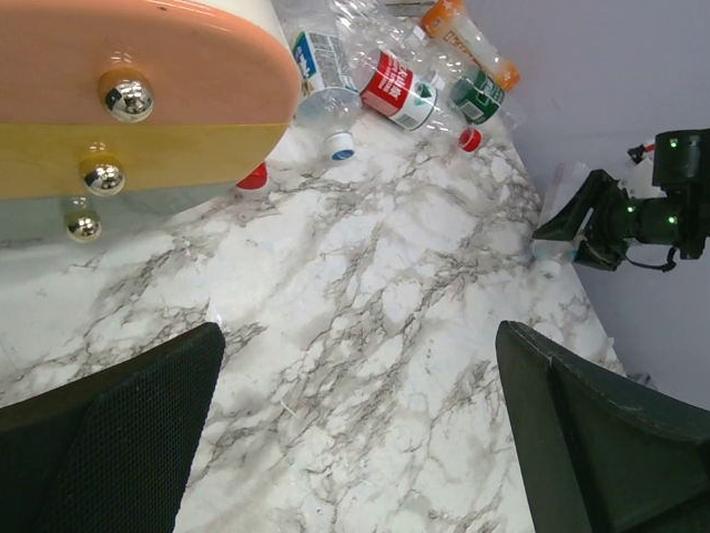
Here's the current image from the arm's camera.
<question>what is distance of the spot at pixel [630, 355] to the camera
Tell me briefly.</question>
<answer>Approximately 819 mm.</answer>
<question>what is distance of the spot at pixel [572, 28] to the camera
Tell me briefly.</question>
<answer>Approximately 718 mm.</answer>
<question>what is distance of the spot at pixel [667, 90] to the camera
Tell me briefly.</question>
<answer>Approximately 657 mm.</answer>
<question>what is distance of the spot at pixel [611, 31] to the camera
Tell me briefly.</question>
<answer>Approximately 683 mm.</answer>
<question>what is distance of the spot at pixel [456, 30] to the camera
Tell me briefly.</question>
<answer>Approximately 718 mm.</answer>
<question>what is distance of the spot at pixel [484, 122] to the camera
Tell me briefly.</question>
<answer>Approximately 774 mm.</answer>
<question>What's the z-distance of the spot at pixel [487, 460] from the camera? Tell me briefly.</question>
<answer>Estimated at 557 mm.</answer>
